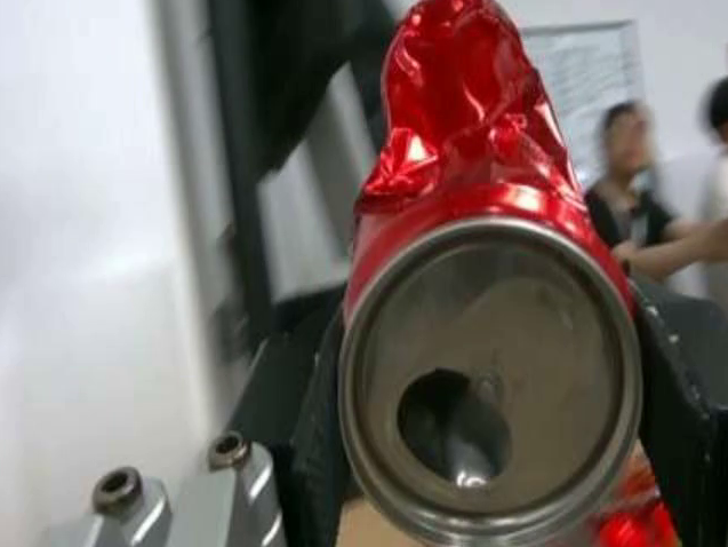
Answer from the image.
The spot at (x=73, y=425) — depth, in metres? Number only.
0.592
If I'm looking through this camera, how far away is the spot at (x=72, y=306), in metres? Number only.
0.587
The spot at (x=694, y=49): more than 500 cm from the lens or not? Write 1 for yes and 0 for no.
0
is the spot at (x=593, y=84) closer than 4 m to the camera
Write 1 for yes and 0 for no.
1
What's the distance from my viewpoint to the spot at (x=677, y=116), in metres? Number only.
2.851
